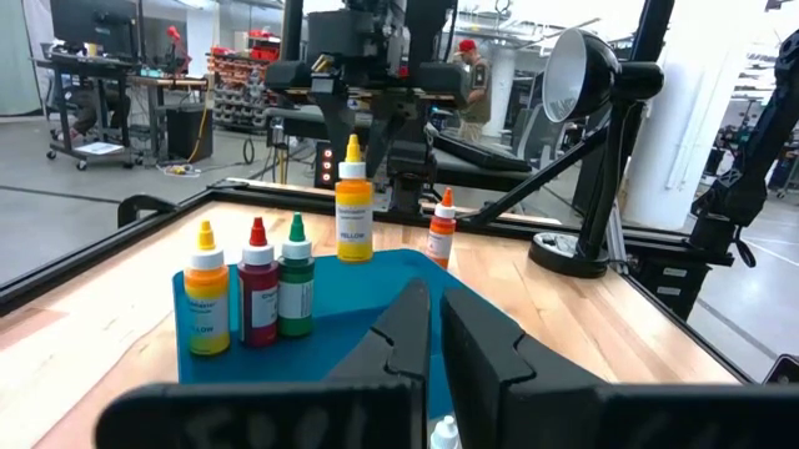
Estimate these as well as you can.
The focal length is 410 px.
Q: Roughly how long would you say the yellow-topped bottle at pixel (353, 187) is? Round it.
A: My estimate is 13 cm.
Q: Estimate the distance that separates the black lamp at pixel (589, 80) and the yellow-topped bottle at pixel (353, 187). Round it.
A: I'd say 43 cm.
Q: Width of the yellow-topped bottle at pixel (353, 187) please. Round it.
A: Around 3 cm, I'd say.
Q: How far does the camera sit from the yellow-capped bottle at pixel (204, 275)? Round it.
A: Its depth is about 34 cm.
